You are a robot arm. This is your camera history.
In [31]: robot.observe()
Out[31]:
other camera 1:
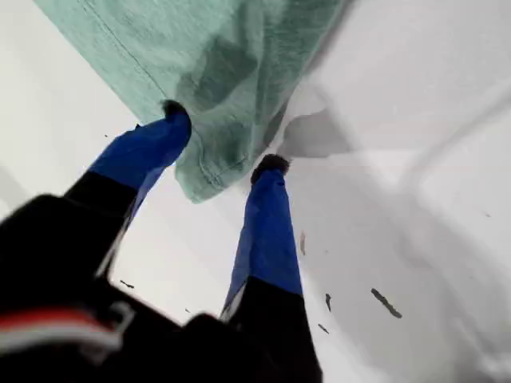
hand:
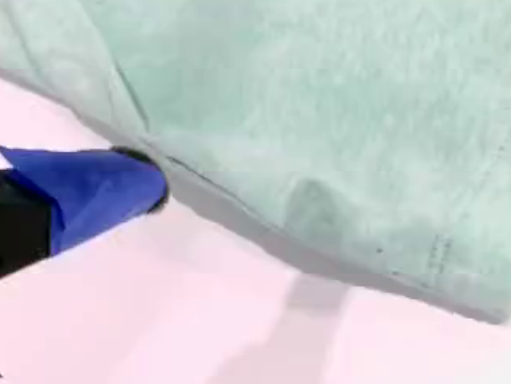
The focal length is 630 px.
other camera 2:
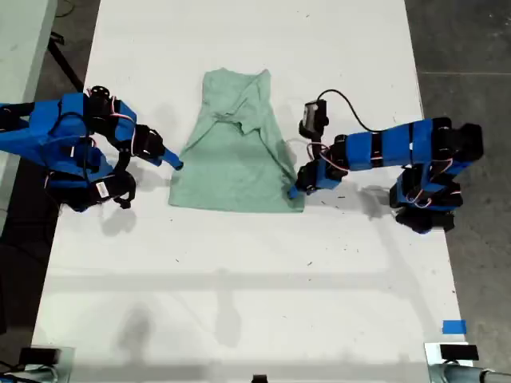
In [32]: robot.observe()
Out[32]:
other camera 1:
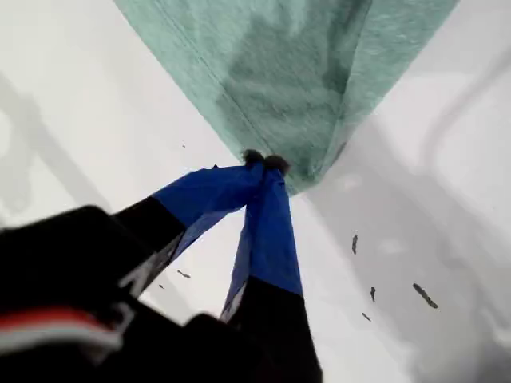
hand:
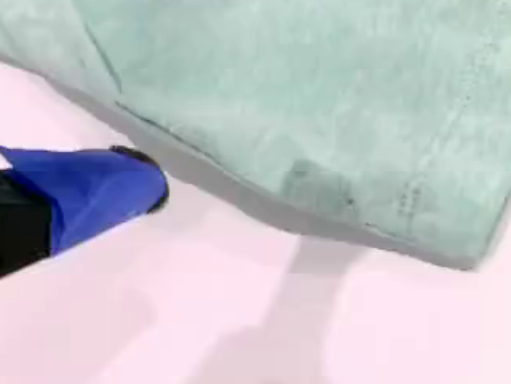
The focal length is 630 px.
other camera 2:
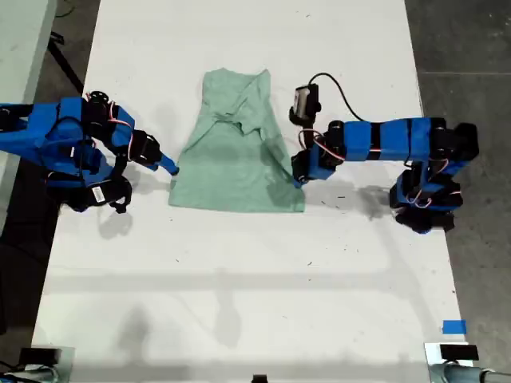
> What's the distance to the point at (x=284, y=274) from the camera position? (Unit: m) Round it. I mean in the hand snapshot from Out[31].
0.14 metres
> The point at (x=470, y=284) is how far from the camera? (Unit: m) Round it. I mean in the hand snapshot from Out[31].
0.12 metres
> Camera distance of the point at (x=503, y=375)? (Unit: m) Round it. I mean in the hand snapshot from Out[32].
0.11 metres
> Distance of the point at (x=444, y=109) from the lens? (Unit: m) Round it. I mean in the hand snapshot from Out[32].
0.12 metres
